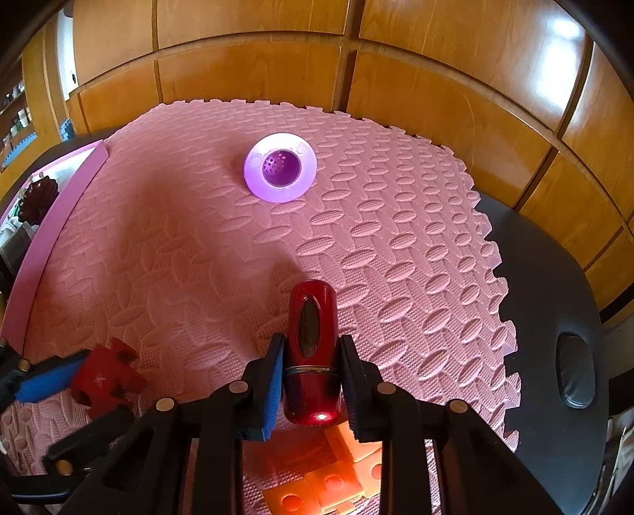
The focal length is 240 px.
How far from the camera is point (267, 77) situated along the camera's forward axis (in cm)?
30.0

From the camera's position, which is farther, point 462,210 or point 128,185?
point 462,210

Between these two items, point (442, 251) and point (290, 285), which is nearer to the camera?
point (290, 285)

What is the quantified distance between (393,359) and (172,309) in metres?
0.135

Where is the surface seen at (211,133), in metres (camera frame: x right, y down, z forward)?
(-0.128, -0.182, 0.253)

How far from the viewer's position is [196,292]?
139 millimetres

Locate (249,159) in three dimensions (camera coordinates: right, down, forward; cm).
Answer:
(-4.5, -8.6, 15.9)

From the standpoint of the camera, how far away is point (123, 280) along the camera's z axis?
0.135 meters

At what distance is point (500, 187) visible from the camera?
1.093 feet

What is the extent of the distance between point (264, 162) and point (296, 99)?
10.44 inches

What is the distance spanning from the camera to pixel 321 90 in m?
0.307

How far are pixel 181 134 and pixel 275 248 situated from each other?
24.3cm

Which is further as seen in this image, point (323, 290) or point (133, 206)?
point (133, 206)

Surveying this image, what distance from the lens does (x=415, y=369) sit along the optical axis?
0.128 m

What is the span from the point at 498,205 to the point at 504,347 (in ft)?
0.798

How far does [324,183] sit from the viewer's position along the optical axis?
0.691ft

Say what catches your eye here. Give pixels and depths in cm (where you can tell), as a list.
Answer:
- purple flanged cup [280, 167]: 17.7 cm
- glossy red cylinder [312, 349]: 10.4 cm
- dark tabletop [555, 415]

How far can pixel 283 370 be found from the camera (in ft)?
0.339
